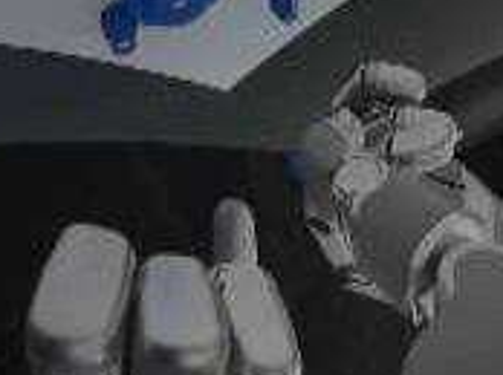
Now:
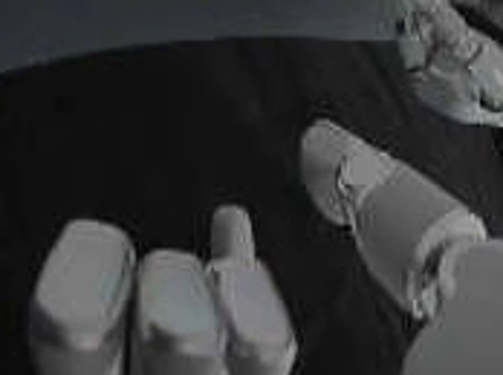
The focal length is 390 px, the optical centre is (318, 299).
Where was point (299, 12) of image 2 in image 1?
[196, 122]
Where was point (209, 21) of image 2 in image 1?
[85, 124]
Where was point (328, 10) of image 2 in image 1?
[231, 122]
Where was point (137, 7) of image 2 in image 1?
out of view
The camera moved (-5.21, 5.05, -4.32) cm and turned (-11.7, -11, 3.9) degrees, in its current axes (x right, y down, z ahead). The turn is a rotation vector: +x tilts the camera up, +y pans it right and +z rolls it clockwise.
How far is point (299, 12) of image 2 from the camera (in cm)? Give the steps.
Same point in image 1: (196, 122)
Lens distortion: too large to triangulate
Depth by eye ≈ 44.8 cm
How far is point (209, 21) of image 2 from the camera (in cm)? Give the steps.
Same point in image 1: (85, 124)
Lens distortion: too large to triangulate
Depth by eye ≈ 35.2 cm
